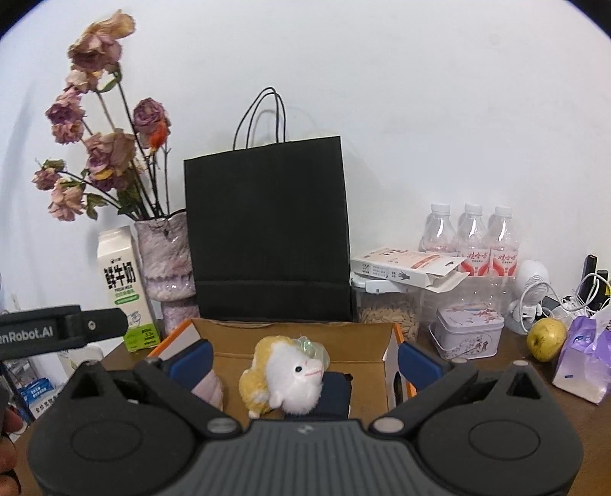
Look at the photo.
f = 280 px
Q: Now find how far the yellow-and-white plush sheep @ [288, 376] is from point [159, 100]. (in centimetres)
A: 58.7 cm
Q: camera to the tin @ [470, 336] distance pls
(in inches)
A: 14.4 in
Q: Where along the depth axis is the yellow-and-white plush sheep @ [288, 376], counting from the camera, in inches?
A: 10.1 in
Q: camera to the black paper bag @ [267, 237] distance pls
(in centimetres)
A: 40.0 cm
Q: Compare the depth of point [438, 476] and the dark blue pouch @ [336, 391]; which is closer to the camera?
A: Point [438, 476]
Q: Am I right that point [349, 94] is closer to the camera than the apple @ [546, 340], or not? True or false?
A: False
